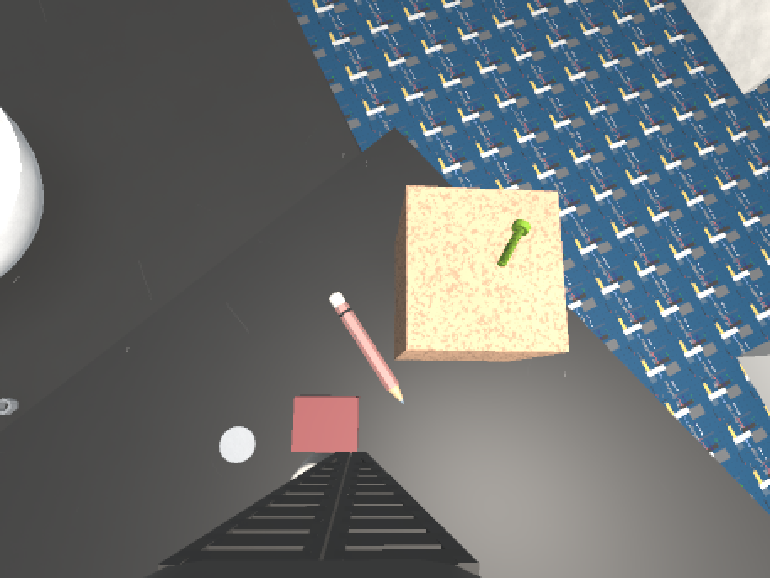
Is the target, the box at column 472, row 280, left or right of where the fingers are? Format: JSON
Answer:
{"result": "right"}
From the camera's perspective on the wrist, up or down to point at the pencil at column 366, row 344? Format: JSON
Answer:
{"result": "up"}
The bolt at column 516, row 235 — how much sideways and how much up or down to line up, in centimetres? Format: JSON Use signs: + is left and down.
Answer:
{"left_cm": -8.1, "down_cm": -8.4}
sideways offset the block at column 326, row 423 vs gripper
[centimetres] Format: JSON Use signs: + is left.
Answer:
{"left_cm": 2.7}
